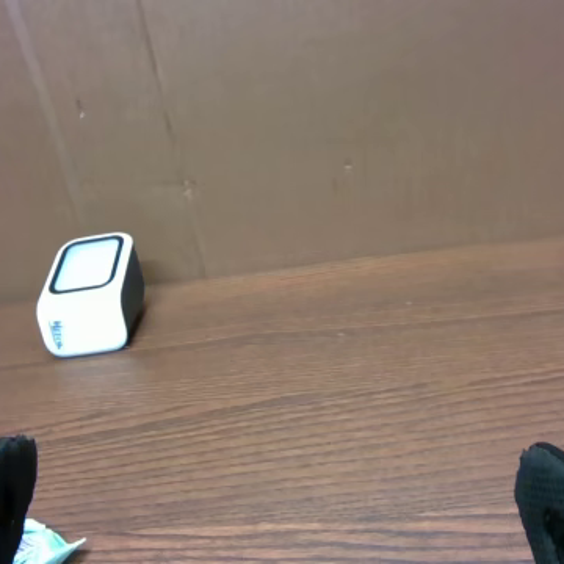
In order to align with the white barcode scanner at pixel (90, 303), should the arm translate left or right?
left
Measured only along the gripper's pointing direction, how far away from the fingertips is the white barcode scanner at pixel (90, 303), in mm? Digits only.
377
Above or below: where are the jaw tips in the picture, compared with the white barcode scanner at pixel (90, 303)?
below
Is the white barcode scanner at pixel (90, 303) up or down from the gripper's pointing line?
down
